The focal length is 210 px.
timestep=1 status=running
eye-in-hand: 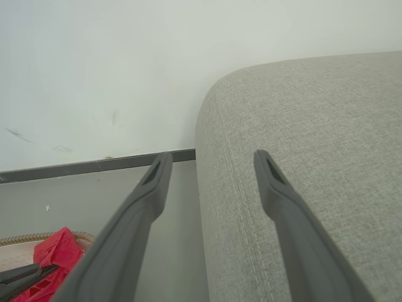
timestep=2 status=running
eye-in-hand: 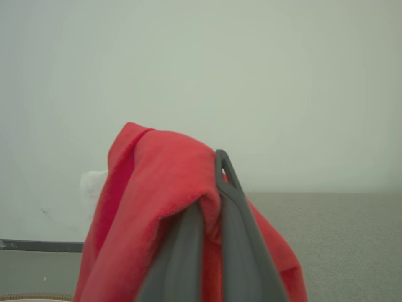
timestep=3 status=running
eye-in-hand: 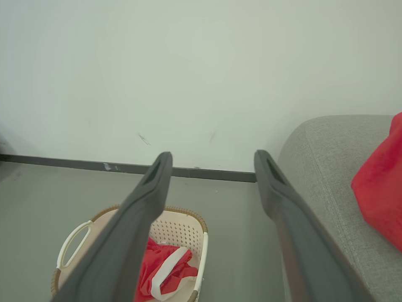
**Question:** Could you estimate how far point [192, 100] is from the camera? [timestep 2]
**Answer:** 55.9 cm

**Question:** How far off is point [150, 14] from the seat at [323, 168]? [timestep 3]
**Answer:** 51.5 cm

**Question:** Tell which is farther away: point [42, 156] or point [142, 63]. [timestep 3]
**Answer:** point [42, 156]

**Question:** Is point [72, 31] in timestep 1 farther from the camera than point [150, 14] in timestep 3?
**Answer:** nope

